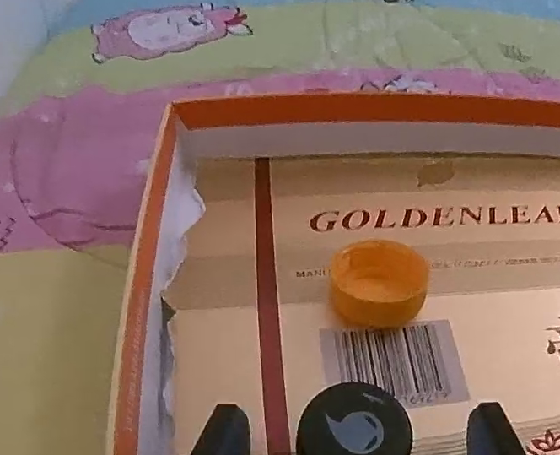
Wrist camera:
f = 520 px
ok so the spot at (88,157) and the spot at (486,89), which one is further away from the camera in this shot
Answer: the spot at (486,89)
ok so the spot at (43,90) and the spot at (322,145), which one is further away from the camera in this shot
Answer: the spot at (43,90)
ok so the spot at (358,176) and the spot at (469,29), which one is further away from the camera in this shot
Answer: the spot at (469,29)
